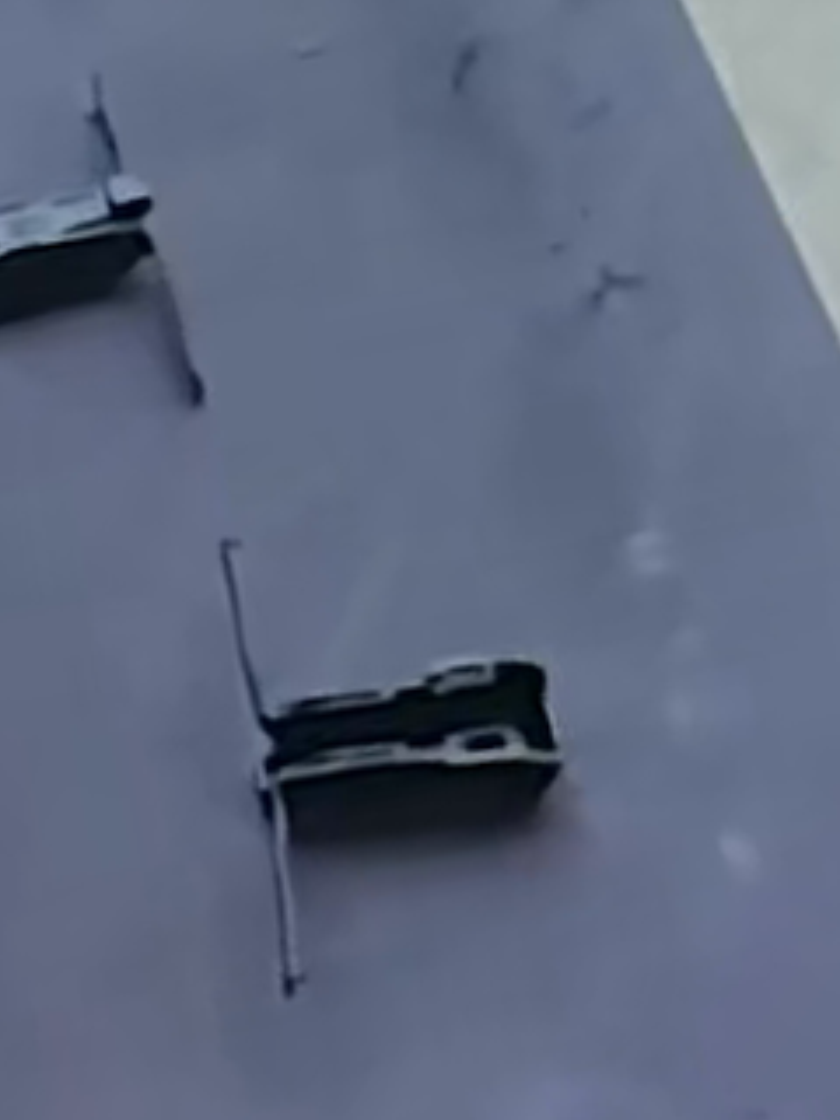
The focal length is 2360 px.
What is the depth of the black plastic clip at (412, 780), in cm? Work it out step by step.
Opposite edges: (224, 538), (292, 993)
True span ≈ 7.6 cm
Span in pixels = √((292 − 224)² + (993 − 538)²) = 460 px
Depth = focal length × true span ÷ span in pixels = 2360 × 7.6 ÷ 460 = 39.0 cm
